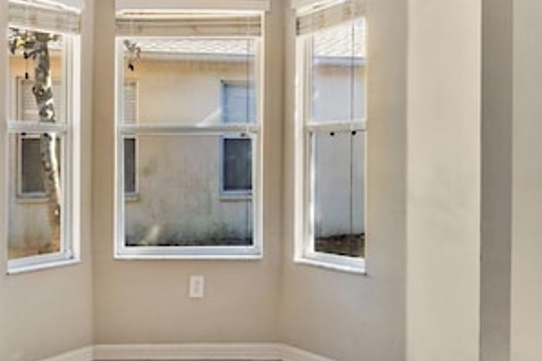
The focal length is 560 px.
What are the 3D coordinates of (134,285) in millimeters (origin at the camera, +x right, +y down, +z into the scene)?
(-784, 593, 3093)

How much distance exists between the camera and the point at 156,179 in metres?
3.16

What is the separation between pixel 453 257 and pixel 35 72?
87.1 inches

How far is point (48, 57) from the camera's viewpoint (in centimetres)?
287

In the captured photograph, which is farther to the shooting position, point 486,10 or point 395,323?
point 395,323

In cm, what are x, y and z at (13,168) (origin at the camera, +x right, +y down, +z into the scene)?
(-133, -6, 275)

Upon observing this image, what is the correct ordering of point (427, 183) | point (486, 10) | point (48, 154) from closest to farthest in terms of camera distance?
point (486, 10) < point (427, 183) < point (48, 154)

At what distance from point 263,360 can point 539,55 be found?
6.77 feet

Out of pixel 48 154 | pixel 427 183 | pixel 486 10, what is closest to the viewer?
pixel 486 10

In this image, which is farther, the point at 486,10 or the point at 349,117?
the point at 349,117

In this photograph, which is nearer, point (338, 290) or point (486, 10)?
point (486, 10)

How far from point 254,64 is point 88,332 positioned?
1.79 meters

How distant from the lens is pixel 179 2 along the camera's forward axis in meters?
3.05

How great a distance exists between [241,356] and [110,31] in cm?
197

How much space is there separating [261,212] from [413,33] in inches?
49.4

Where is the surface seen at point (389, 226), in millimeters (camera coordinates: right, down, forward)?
(552, 220, 2729)

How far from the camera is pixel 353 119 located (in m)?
2.94

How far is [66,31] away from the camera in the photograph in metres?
2.87

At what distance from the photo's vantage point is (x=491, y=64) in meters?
1.99

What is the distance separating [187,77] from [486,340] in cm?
202

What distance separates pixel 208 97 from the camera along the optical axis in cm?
317

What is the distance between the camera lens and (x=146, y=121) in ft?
10.3

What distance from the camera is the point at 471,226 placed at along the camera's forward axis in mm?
2070
